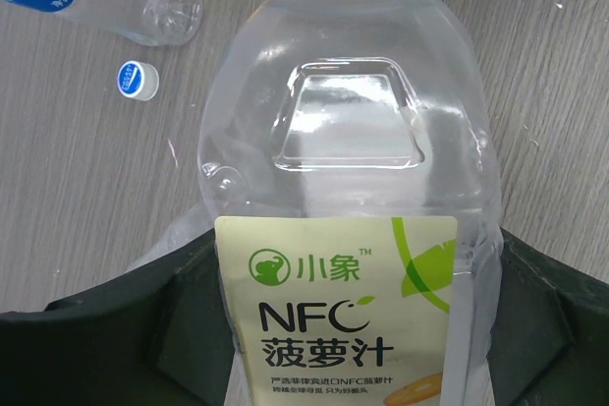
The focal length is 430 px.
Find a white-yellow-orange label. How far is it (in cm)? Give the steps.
Pixel: (337, 282)
Edge pixels: (230, 312), (448, 312)
Apparent size = 448 - 230 = 218 px
Real size ≈ 5.0 cm
Distance from the camera = focal length * real size / apparent size = 430 * 5.0 / 218 = 9.9 cm
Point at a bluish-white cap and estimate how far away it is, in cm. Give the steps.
Pixel: (137, 79)
Edge pixels: (117, 76), (158, 85)
Apparent size = sqrt((158 - 117)^2 + (85 - 76)^2) = 42 px
Real size ≈ 3.4 cm
Distance from the camera = focal length * real size / apparent size = 430 * 3.4 / 42 = 34.8 cm
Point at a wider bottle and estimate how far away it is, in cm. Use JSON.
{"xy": [351, 177], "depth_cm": 8.6}
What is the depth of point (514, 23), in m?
0.247
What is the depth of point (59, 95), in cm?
38.6
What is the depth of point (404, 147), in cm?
8.5
